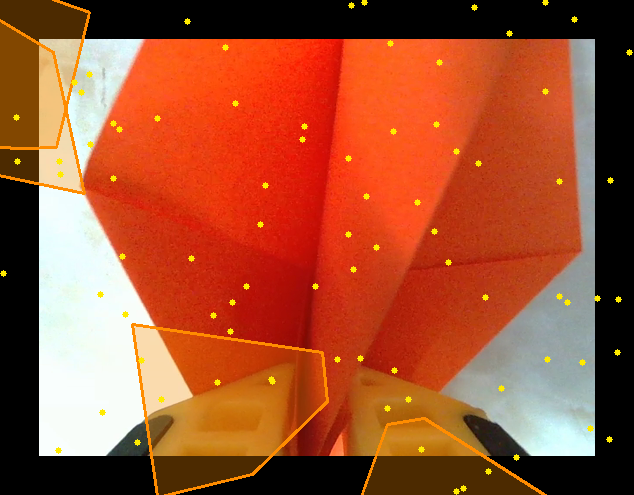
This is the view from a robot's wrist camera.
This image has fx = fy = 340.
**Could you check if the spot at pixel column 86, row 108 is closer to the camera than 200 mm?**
yes

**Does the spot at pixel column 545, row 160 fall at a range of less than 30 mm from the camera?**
no

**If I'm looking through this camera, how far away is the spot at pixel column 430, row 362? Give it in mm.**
88 mm

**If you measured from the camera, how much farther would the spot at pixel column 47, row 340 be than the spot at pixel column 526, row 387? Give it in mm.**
28 mm

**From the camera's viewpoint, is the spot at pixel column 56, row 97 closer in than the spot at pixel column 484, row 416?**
no

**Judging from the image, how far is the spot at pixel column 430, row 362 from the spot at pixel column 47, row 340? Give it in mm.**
124 mm

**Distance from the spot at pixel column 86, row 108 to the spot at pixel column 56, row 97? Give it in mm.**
9 mm

